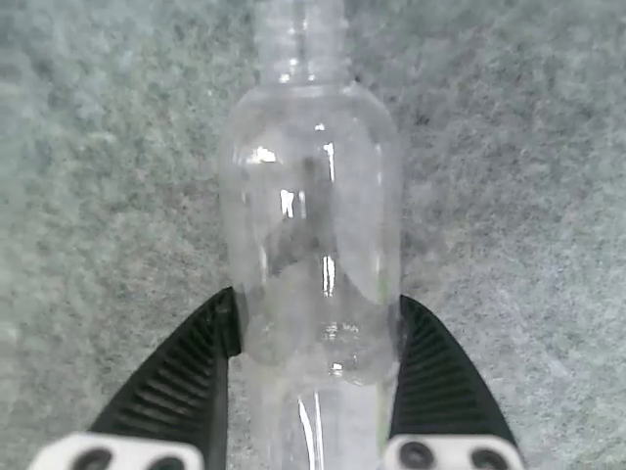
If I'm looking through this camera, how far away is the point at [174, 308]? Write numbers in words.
Fourteen centimetres
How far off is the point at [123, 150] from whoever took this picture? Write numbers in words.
Twelve centimetres
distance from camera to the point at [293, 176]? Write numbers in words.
Eleven centimetres
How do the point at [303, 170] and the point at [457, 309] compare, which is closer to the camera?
The point at [303, 170]
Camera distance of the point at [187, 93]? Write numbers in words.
Twelve centimetres
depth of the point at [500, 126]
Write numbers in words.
Twelve centimetres
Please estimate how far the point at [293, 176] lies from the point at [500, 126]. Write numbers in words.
Six centimetres
